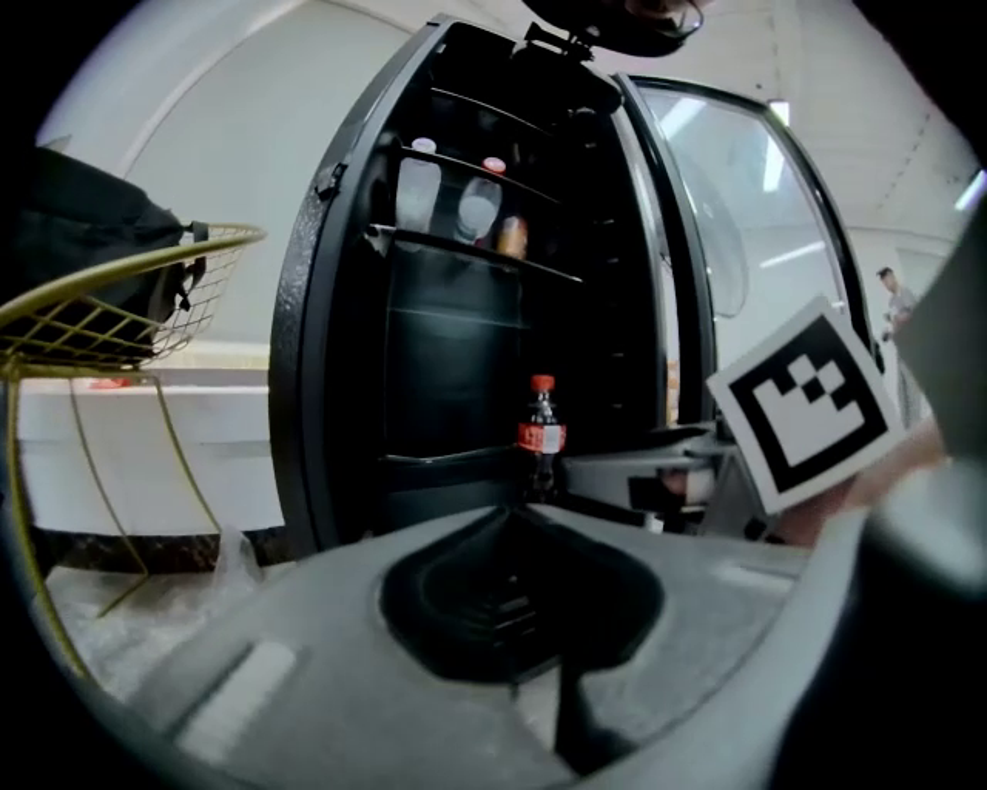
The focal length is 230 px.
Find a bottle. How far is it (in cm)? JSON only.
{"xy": [540, 434], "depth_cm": 25.9}
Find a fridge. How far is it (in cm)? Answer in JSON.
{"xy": [659, 196], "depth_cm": 21.6}
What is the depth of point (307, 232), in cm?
9.6
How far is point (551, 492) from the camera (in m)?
0.27
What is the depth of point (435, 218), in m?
0.35
